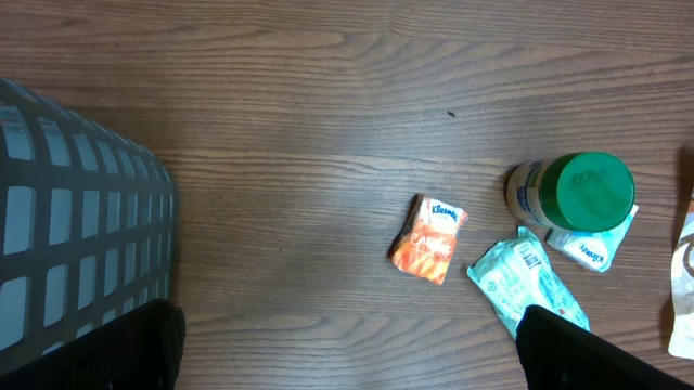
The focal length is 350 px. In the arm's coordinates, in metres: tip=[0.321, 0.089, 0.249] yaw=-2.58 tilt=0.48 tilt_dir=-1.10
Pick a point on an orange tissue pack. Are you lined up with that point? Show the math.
Orange tissue pack: at (427, 239)
Spot straight below the gripper: (334, 233)
Offset right in the picture ≈ 0.086 m
Offset up in the picture ≈ -0.002 m
Picture right, in the arm's axes = (cos(yaw), sin(yaw)) = (cos(-2.58), sin(-2.58)) = (-0.846, -0.533)
Picture up, in the arm's axes = (-sin(yaw), cos(yaw)) = (0.533, -0.846)
Move = offset right × picture right + offset up × picture up = 0.086 × (-0.846, -0.533) + (-0.002) × (0.533, -0.846) = (-0.074, -0.044) m
Goal = tip + move = (0.321, 0.089) + (-0.074, -0.044) = (0.247, 0.045) m
Distance to move = √((-0.074)² + (-0.044)²) = 0.086 m
Lined up (within 0.02 m)? 0.086 ≥ 0.02, so no
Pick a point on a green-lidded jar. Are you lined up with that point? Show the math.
Green-lidded jar: at (569, 191)
Spot straight below the gripper: (334, 233)
Offset right in the picture ≈ 0.185 m
Offset up in the picture ≈ 0.043 m
Picture right, in the arm's axes = (cos(yaw), sin(yaw)) = (cos(-2.58), sin(-2.58)) = (-0.846, -0.533)
Picture up, in the arm's axes = (-sin(yaw), cos(yaw)) = (0.533, -0.846)
Move = offset right × picture right + offset up × picture up = 0.185 × (-0.846, -0.533) + 0.043 × (0.533, -0.846) = (-0.134, -0.135) m
Goal = tip + move = (0.321, 0.089) + (-0.134, -0.135) = (0.187, -0.046) m
Distance to move = √((-0.134)² + (-0.135)²) = 0.190 m
Lined up (within 0.02 m)? 0.190 ≥ 0.02, so no
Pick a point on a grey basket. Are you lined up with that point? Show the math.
Grey basket: at (90, 195)
Spot straight below the gripper: (334, 233)
Offset right in the picture ≈ -0.136 m
Offset up in the picture ≈ 0.034 m
Picture right, in the arm's axes = (cos(yaw), sin(yaw)) = (cos(-2.58), sin(-2.58)) = (-0.846, -0.533)
Picture up, in the arm's axes = (-sin(yaw), cos(yaw)) = (0.533, -0.846)
Move = offset right × picture right + offset up × picture up = -0.136 × (-0.846, -0.533) + 0.034 × (0.533, -0.846) = (0.133, 0.044) m
Goal = tip + move = (0.321, 0.089) + (0.133, 0.044) = (0.454, 0.133) m
Distance to move = √(0.133² + 0.044²) = 0.140 m
Lined up (within 0.02 m)? 0.140 ≥ 0.02, so no
